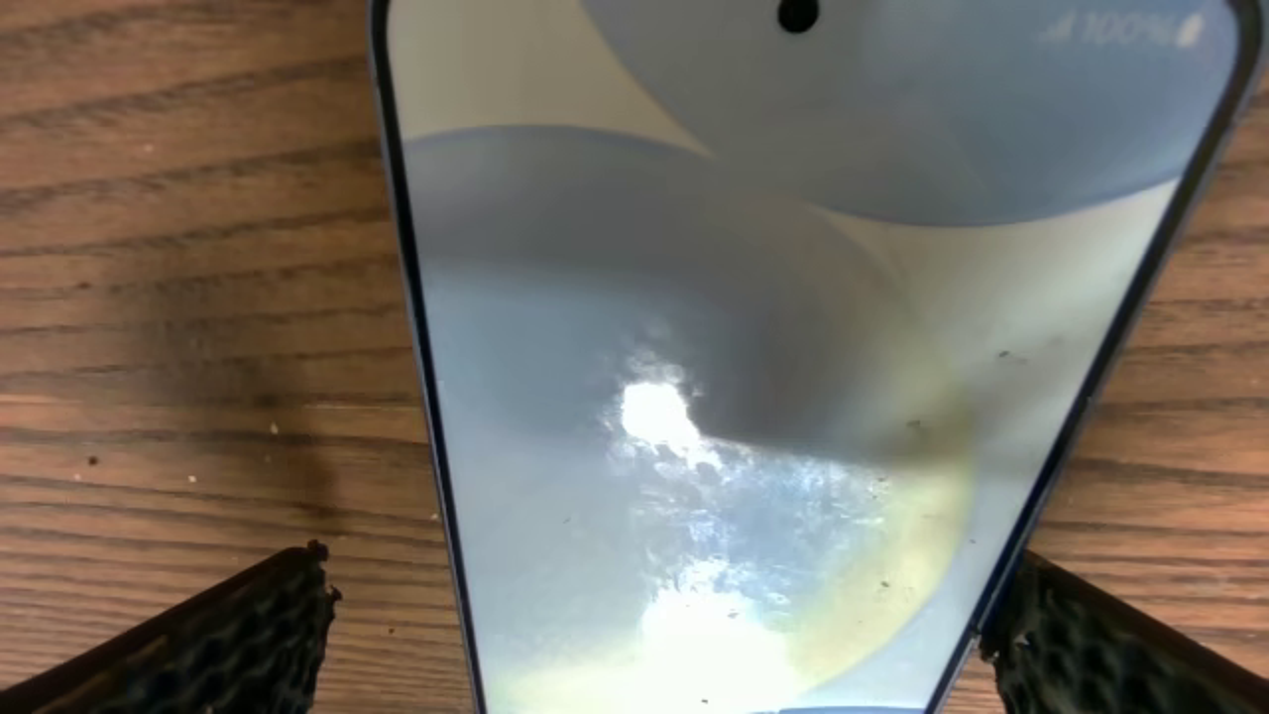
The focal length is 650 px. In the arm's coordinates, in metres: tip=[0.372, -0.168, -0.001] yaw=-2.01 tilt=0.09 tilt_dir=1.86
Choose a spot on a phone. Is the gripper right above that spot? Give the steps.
Phone: at (790, 221)
Spot straight below the gripper: (629, 587)
Gap right in the image: about 0.015 m
Gap up in the image: about 0.057 m
Image right, in the arm's axes = (cos(yaw), sin(yaw)) = (cos(-2.01), sin(-2.01)) = (-0.425, -0.905)
Image up, in the arm's axes = (-sin(yaw), cos(yaw)) = (0.905, -0.425)
Move = gap right * image right + gap up * image up = 0.015 * (-0.425, -0.905) + 0.057 * (0.905, -0.425) = (0.045, -0.038) m
New position = tip + move = (0.372, -0.168) + (0.045, -0.038) = (0.417, -0.206) m
Length of the move = sqrt(0.045^2 + (-0.038)^2) = 0.059 m
Lined up (within 0.02 m)? 0.059 >= 0.02, so no
